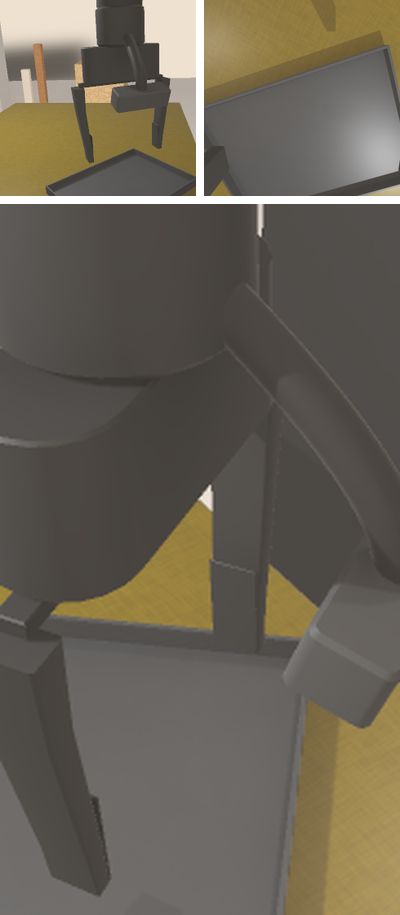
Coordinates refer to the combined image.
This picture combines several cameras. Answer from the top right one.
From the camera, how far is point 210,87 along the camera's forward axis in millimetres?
216

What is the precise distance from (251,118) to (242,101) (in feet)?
0.072

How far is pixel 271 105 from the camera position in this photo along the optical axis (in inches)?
8.23

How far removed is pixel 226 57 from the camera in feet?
0.668

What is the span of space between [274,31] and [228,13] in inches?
1.81

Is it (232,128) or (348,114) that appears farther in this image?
(232,128)

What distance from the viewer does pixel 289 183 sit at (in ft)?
0.779

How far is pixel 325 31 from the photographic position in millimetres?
181

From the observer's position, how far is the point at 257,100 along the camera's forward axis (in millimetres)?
210

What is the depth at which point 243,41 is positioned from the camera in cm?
19.6

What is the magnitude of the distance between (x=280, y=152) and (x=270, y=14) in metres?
0.154

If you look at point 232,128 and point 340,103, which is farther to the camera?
point 232,128

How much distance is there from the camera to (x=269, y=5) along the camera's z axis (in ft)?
0.598

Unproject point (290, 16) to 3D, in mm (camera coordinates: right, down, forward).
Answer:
(-11, -81, 182)

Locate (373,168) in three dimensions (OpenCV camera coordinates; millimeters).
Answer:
(91, 90, 216)

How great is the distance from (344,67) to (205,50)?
14.4 centimetres
